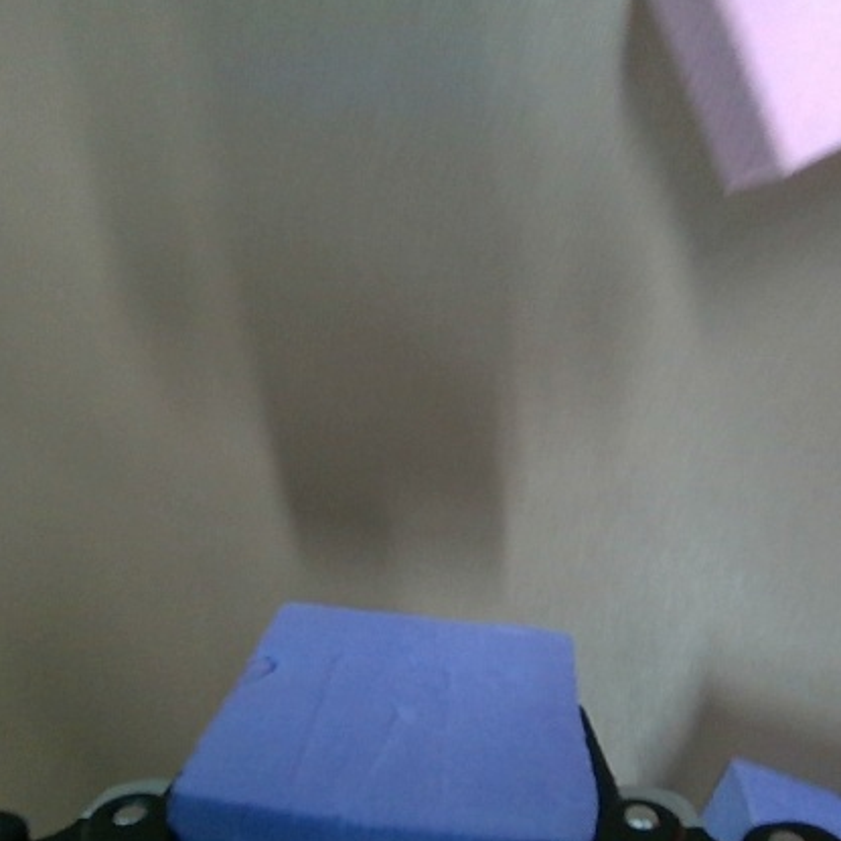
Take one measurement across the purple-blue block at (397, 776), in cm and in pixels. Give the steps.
Real span ≈ 5.9 cm
Endpoints: (181, 776), (592, 776)
Span in the image = 592 − 181 = 411 px
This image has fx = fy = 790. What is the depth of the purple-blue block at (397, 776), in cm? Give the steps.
Distance from the camera = focal length × real span ÷ span in the image = 790 × 5.9 ÷ 411 = 11.3 cm
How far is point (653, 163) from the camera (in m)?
0.203
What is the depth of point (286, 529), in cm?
24.3
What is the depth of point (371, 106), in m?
0.207
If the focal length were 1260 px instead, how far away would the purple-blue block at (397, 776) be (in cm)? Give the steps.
Distance from the camera = focal length × real span ÷ span in the image = 1260 × 5.9 ÷ 411 = 18.1 cm
